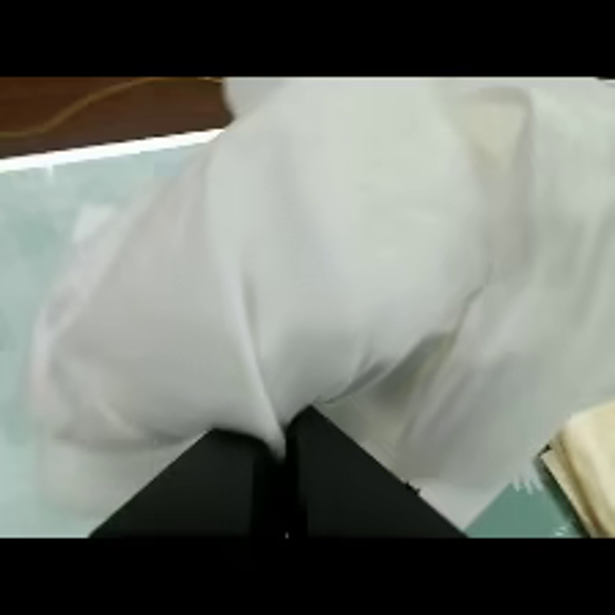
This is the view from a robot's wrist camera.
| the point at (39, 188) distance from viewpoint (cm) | 64 |
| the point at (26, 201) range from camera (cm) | 63 |
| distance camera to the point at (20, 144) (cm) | 66 |
